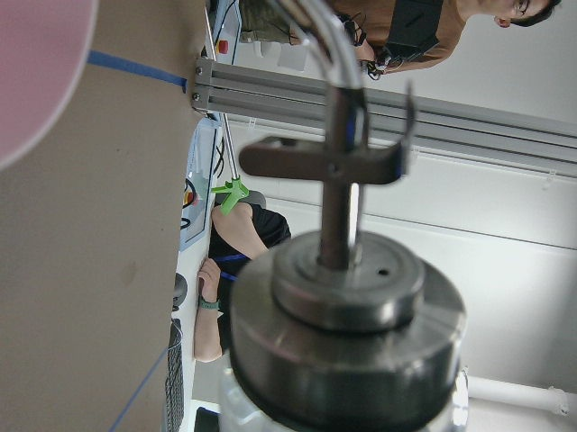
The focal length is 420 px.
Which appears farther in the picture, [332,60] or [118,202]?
[118,202]

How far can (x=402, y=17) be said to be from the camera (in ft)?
3.56

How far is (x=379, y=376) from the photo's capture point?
5.09 inches

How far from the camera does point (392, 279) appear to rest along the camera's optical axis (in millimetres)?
149

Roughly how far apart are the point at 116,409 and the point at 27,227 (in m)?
0.31

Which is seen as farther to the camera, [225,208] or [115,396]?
[225,208]

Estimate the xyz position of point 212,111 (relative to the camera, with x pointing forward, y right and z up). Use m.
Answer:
(0.547, -0.101, 0.136)

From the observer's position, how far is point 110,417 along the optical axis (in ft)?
1.53

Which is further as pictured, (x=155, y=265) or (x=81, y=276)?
(x=155, y=265)

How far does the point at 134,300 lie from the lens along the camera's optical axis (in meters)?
0.48

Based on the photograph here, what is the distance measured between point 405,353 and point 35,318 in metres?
0.27

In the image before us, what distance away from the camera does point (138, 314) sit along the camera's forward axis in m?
0.50

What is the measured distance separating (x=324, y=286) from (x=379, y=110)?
42.9 cm

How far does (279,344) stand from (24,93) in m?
0.10

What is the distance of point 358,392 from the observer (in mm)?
130

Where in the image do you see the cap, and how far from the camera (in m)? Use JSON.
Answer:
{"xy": [348, 305], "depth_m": 0.136}

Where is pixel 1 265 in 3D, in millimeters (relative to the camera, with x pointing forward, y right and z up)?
(249, -173, -31)

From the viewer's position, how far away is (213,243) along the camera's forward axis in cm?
135.9
